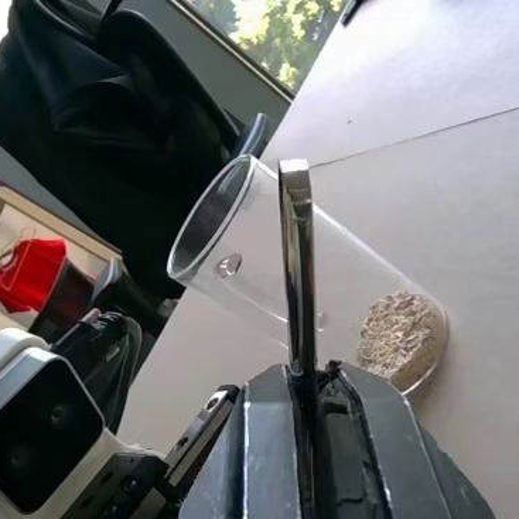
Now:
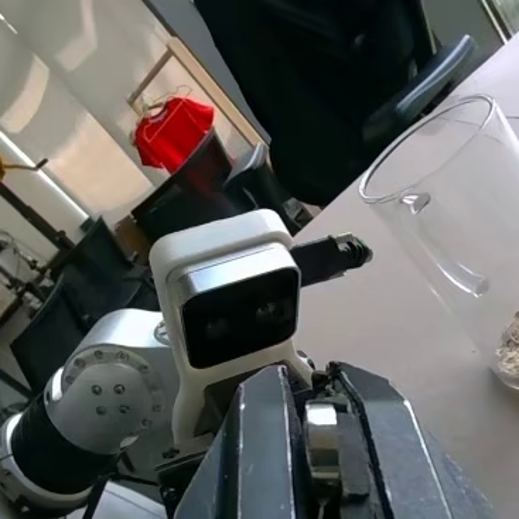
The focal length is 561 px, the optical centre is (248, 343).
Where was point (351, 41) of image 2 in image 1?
[164, 144]
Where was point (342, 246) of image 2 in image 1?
moved
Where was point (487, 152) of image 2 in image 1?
[267, 202]
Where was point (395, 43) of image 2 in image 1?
[201, 136]
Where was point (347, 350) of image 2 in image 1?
hidden
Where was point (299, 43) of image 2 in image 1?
[115, 160]
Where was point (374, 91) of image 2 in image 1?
[197, 181]
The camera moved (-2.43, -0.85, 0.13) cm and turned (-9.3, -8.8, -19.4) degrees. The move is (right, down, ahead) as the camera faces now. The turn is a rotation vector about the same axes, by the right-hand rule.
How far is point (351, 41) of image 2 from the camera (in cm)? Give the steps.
Match in image 1: (164, 144)
Lens distortion: too large to triangulate
Estimated depth ≈ 83.2 cm
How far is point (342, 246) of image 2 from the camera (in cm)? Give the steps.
Match in image 1: it moved, so can't triangulate
Estimated depth ≈ 23.9 cm
